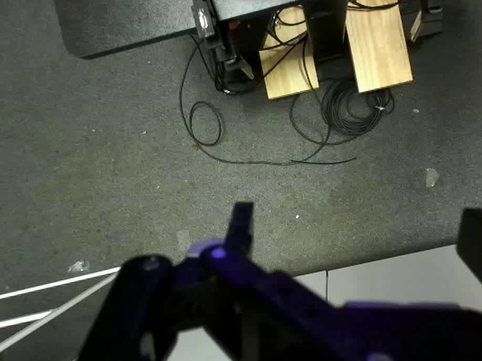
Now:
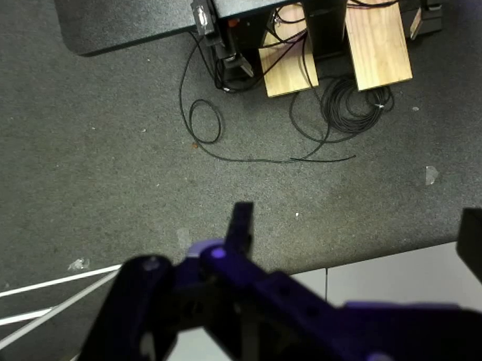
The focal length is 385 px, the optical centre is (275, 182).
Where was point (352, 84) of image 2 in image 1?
[352, 86]
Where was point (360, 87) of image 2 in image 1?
[360, 89]
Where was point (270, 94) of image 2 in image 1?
[270, 96]
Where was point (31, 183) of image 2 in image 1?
[31, 185]
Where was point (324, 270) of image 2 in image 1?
[325, 272]
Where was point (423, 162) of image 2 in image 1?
[424, 164]
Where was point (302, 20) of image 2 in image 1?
[303, 22]
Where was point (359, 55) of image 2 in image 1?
[359, 58]
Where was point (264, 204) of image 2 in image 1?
[264, 206]
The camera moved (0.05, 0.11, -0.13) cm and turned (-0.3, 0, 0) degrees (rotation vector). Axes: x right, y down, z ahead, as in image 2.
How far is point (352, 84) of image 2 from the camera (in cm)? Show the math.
Same point in image 1: (352, 86)
Lens distortion: small
Without the rotation = (352, 86) rotated by (0.3, 0, 0) degrees = (352, 84)
Shift in x = 352 − 352 = 0 px, too small to triangulate
Depth ≈ 120.2 cm
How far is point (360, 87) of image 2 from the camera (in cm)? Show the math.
Same point in image 1: (360, 89)
Lens distortion: small
Without the rotation = (360, 89) rotated by (0.3, 0, 0) degrees = (360, 87)
Shift in x = 360 − 360 = 0 px, too small to triangulate
Depth ≈ 115.2 cm
